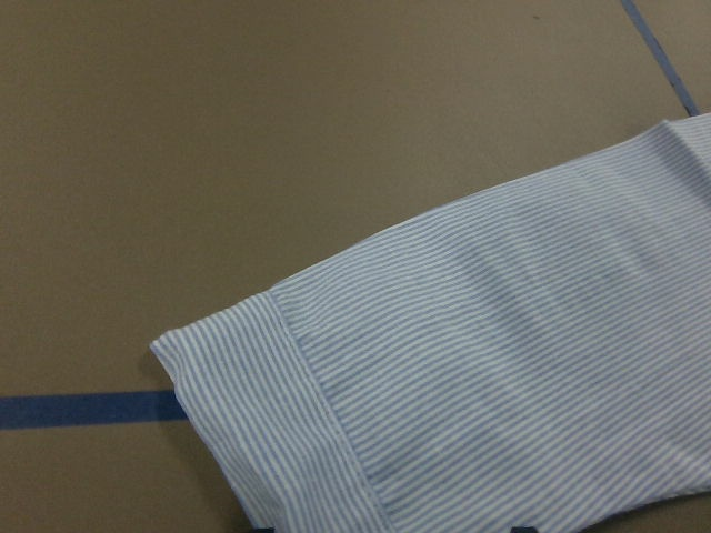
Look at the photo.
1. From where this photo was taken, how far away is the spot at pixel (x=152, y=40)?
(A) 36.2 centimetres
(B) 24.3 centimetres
(B) 24.3 centimetres
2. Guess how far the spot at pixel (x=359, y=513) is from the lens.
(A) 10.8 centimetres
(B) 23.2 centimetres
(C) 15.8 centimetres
(C) 15.8 centimetres
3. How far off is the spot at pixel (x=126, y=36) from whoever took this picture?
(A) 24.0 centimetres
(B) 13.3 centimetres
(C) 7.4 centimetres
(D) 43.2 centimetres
(A) 24.0 centimetres
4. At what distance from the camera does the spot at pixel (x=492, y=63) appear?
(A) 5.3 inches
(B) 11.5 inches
(B) 11.5 inches
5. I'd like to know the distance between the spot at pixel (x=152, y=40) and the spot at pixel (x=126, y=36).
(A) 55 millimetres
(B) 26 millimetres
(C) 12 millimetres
(C) 12 millimetres
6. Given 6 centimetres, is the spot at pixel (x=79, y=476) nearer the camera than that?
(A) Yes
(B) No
(B) No
